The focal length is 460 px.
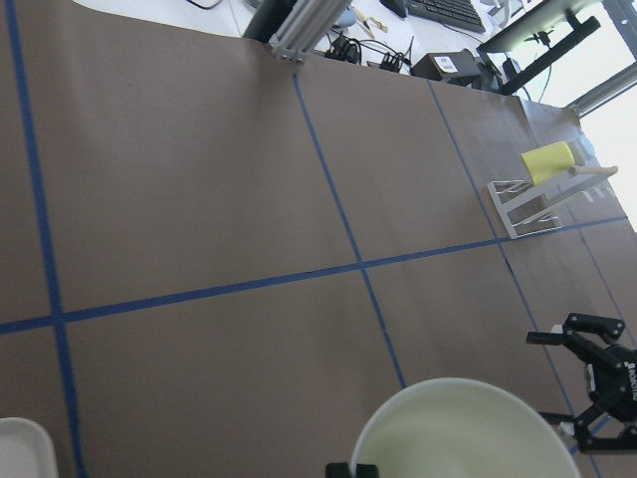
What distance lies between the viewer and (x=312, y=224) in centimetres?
66.3

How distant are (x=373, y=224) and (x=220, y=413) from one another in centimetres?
38.1

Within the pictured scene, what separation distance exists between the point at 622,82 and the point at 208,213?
143.0 centimetres

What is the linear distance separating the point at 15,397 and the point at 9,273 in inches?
4.39

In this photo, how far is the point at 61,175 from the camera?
485 mm

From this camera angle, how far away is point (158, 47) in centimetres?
62.9

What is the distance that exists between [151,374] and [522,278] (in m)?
0.751

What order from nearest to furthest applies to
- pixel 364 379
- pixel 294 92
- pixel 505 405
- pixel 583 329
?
1. pixel 505 405
2. pixel 583 329
3. pixel 364 379
4. pixel 294 92

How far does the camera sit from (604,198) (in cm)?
139.7

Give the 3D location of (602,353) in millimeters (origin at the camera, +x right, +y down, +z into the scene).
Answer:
(317, 124, 516)

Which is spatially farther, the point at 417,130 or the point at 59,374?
the point at 417,130

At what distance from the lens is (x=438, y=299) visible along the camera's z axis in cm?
75.8

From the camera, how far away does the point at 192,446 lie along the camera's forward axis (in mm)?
453

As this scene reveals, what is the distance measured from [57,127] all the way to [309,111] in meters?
0.382

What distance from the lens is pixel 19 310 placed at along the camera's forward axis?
41.5cm

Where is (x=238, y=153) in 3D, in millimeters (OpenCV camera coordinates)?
(-111, -121, 637)

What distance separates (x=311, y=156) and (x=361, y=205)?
0.367 feet

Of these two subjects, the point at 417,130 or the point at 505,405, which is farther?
the point at 417,130

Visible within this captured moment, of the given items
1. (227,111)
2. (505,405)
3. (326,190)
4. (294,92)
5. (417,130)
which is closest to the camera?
(505,405)

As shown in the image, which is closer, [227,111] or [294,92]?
[227,111]

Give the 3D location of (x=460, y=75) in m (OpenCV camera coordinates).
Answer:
(0.380, -0.449, 1.245)

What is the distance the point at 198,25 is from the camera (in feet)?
2.741

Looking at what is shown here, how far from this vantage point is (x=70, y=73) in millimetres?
538
